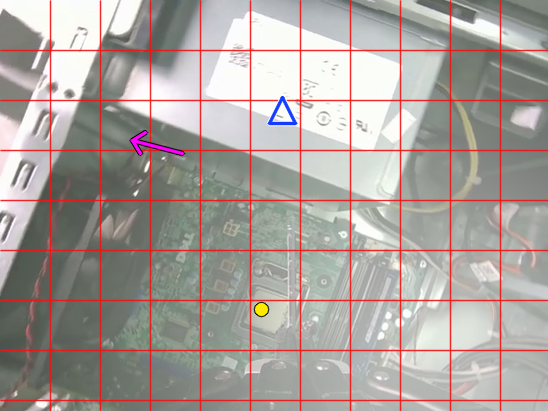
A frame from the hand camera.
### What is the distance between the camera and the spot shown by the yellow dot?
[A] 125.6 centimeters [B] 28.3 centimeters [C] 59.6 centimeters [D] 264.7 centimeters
[B] 28.3 centimeters

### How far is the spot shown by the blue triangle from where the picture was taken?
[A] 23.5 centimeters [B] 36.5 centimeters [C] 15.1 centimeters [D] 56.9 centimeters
[C] 15.1 centimeters

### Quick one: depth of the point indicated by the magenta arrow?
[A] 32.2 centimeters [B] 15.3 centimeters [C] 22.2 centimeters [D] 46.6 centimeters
[C] 22.2 centimeters

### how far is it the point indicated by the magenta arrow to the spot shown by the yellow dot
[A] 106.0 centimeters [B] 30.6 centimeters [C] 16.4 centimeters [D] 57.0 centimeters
[C] 16.4 centimeters

